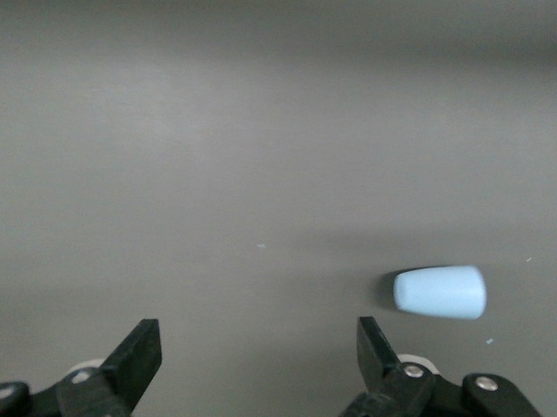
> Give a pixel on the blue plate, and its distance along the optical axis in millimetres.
This photo doesn't show any blue plate.
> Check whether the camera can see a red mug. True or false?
false
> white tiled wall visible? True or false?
false
> Depth of the spot at [474, 76] from the viewer?
492 millimeters
> quick q: the spot at [292, 199] under 200 millimeters from the cam? True or false?
false
> Point to the cup.
[439, 293]
